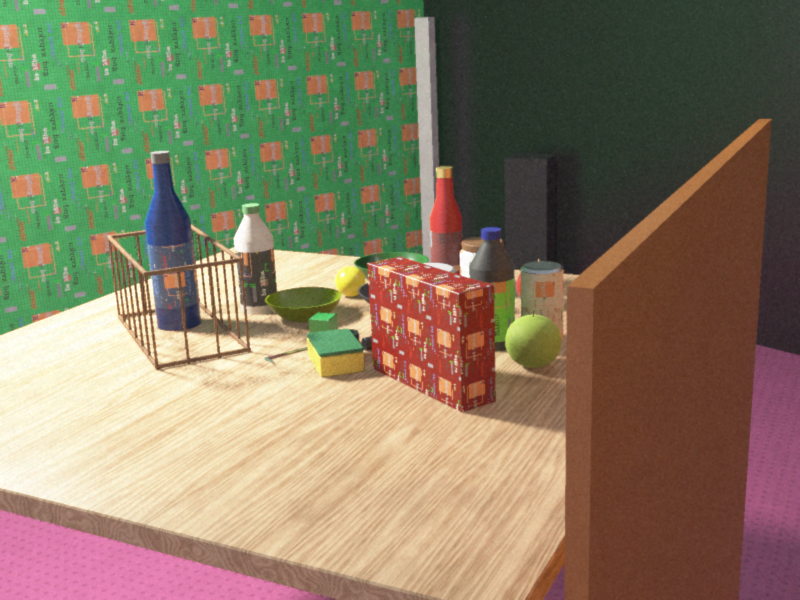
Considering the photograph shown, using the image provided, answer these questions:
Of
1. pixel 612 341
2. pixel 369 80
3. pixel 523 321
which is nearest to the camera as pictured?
pixel 612 341

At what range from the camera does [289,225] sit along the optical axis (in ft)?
15.01

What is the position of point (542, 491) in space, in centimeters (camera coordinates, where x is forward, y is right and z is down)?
(103.3, 15.5, 20.8)

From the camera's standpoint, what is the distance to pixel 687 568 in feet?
4.08

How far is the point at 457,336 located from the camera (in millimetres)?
1221

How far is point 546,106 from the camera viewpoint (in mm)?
4345

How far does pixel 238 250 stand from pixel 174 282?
0.13 metres

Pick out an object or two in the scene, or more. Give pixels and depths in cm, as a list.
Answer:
- bottle [170,251]: 159.5 cm

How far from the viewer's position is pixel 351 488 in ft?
3.47

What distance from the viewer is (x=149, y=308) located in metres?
1.42

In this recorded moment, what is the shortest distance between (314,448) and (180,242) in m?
0.58

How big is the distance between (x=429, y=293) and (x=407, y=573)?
44.9cm

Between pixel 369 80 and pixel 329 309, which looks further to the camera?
pixel 369 80

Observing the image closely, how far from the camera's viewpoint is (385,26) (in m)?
4.71

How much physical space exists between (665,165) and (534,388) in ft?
9.31

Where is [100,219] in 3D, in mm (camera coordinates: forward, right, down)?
(3968, -1247, -335)

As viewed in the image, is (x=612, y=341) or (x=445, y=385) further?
(x=445, y=385)

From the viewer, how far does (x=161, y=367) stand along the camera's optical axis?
1451mm
